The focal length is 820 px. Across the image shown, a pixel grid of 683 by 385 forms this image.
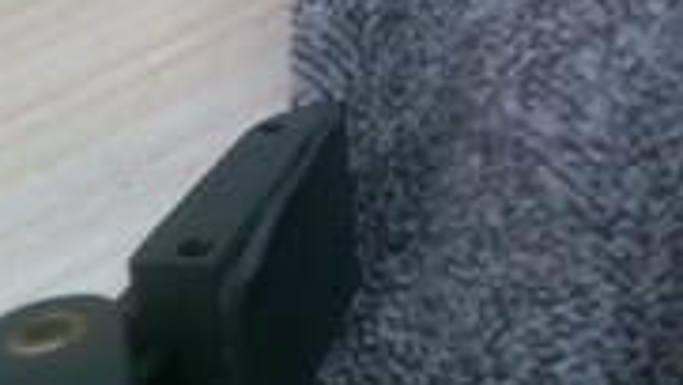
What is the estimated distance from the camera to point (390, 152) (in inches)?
4.42

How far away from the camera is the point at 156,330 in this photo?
0.241 feet

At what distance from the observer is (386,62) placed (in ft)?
0.385

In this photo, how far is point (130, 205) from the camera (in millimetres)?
145

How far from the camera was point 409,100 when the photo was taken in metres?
0.114

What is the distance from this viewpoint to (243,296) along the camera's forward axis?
7.2cm

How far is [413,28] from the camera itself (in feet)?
0.390

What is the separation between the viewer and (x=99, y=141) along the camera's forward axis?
148mm

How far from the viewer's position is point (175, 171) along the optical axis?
14.6cm
